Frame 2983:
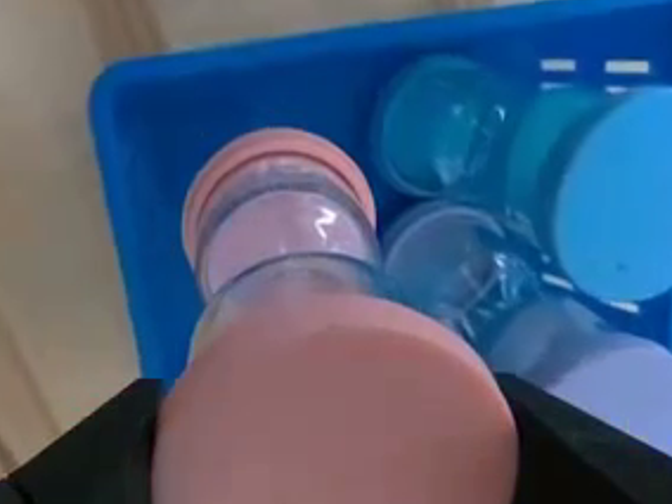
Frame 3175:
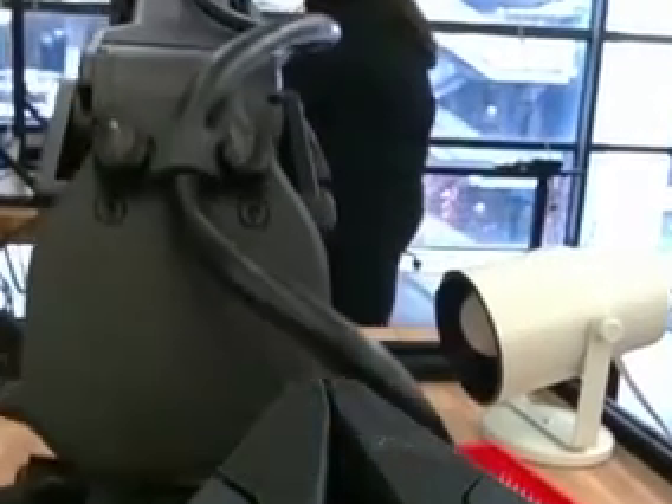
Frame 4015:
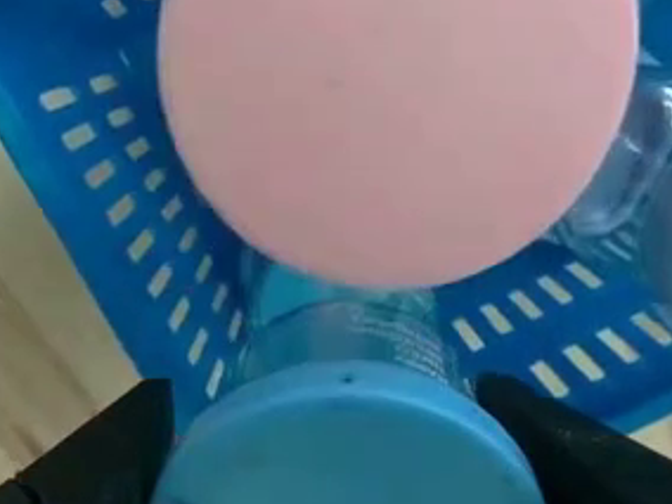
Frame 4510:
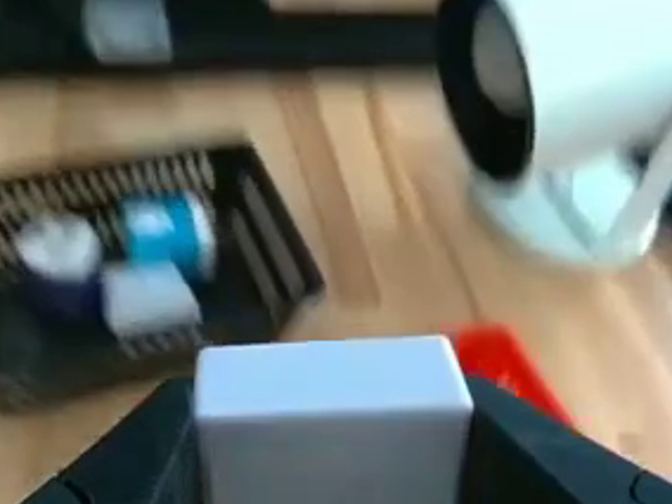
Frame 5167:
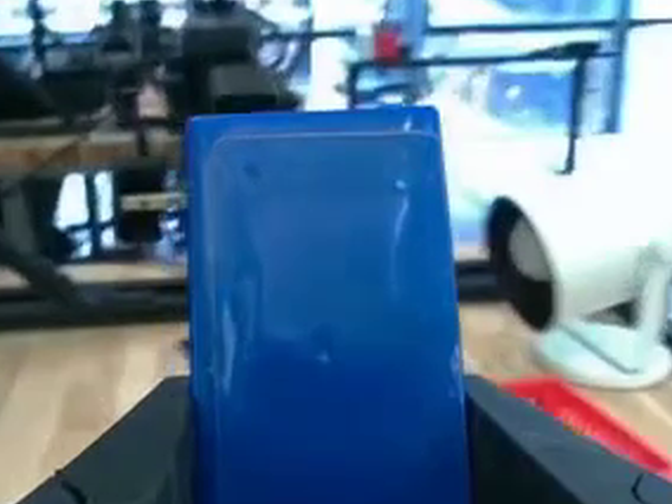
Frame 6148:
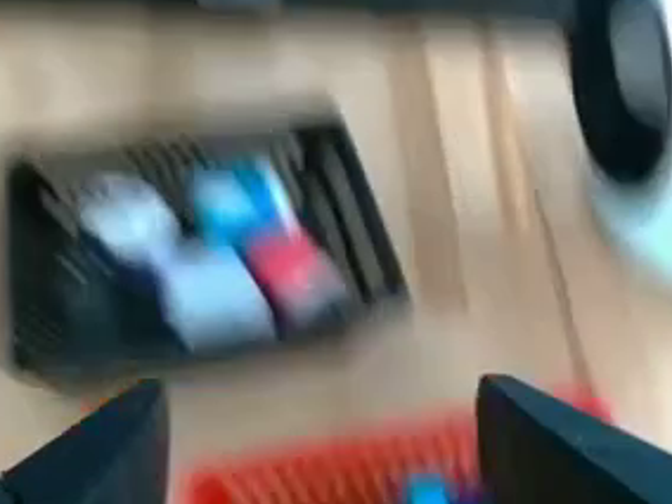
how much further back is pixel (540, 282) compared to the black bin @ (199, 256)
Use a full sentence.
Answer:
Pixel (540, 282) sits deeper in the scene than the black bin @ (199, 256), by 5.1 centimeters.
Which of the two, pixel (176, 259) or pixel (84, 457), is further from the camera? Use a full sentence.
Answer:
Of the two, pixel (176, 259) and pixel (84, 457), the farther is pixel (176, 259).
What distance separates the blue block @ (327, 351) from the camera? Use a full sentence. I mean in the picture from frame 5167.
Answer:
The blue block @ (327, 351) appears at a camera distance of 9.3 centimeters.
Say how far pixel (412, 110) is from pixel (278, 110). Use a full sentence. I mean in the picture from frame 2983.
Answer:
The actual distance between pixel (412, 110) and pixel (278, 110) is close to 3.8 centimeters.
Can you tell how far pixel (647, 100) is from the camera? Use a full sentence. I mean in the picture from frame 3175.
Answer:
Pixel (647, 100) has a depth from the camera of 454.5 centimeters.
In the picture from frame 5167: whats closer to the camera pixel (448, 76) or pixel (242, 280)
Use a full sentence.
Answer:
Between pixel (448, 76) and pixel (242, 280), the one more in the foreground is pixel (242, 280).
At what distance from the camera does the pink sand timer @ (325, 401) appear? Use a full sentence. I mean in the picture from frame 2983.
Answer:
The camera is separated from the pink sand timer @ (325, 401) by 8.6 centimeters.
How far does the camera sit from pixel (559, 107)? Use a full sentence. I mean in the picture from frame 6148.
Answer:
Looking through the camera, pixel (559, 107) is about 45.0 centimeters away.
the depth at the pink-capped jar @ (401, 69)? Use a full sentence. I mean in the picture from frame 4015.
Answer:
Looking through the camera, the pink-capped jar @ (401, 69) is about 7.2 centimeters away.
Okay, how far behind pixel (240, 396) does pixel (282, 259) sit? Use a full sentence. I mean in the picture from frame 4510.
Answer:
Pixel (282, 259) sits deeper in the scene than pixel (240, 396), by 25.0 centimeters.
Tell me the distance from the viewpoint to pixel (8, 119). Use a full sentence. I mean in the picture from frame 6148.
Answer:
The distance between the lens and pixel (8, 119) is 40.0 centimeters.
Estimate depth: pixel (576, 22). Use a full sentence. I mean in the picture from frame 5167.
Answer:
The camera sees pixel (576, 22) at a depth of 436.2 centimeters.
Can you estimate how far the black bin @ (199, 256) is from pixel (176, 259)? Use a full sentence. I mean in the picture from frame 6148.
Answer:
In the real scene, pixel (176, 259) and the black bin @ (199, 256) are separated by 1.0 centimeters, point to point.
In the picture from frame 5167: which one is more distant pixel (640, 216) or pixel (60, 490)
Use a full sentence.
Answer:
For pixel (640, 216) versus pixel (60, 490), the deeper object is pixel (640, 216).
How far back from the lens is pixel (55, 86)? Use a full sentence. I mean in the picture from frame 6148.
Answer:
Seen from the camera, pixel (55, 86) lies at a depth of 41.8 centimeters.
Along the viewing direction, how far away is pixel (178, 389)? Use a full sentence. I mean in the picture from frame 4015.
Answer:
Along the camera's viewing axis, pixel (178, 389) is 11.9 centimeters out.
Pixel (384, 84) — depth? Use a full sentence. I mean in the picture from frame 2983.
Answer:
The estimated depth of pixel (384, 84) from the camera is 23.1 centimeters.
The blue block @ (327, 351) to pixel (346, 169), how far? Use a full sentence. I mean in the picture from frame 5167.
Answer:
The actual distance between the blue block @ (327, 351) and pixel (346, 169) is close to 2.3 centimeters.
